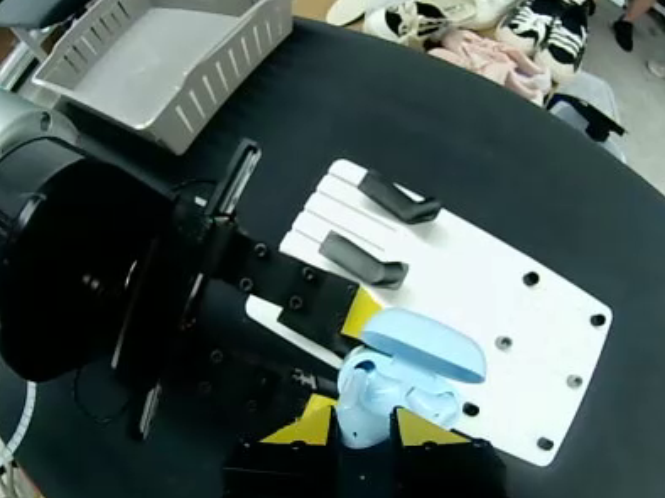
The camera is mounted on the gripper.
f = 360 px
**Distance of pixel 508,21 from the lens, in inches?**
24.8 in.

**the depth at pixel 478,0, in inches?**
24.4 in.

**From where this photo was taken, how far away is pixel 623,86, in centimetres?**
121.1 cm.

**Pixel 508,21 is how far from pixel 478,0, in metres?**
0.086 m.

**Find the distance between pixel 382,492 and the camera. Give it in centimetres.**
24.2 cm.

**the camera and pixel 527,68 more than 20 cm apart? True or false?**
True.

